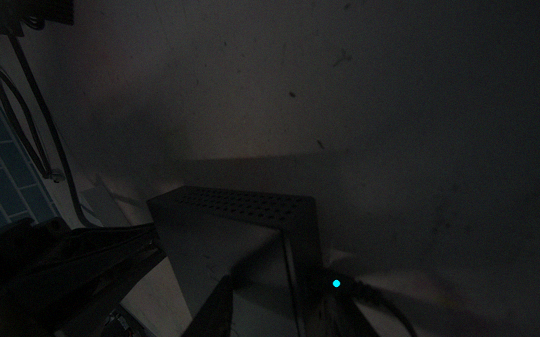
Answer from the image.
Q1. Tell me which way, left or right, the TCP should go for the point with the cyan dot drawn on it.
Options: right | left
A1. right

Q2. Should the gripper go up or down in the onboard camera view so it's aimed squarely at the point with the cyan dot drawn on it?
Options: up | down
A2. up

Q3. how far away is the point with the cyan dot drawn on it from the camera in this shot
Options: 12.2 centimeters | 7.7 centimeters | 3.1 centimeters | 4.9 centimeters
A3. 7.7 centimeters

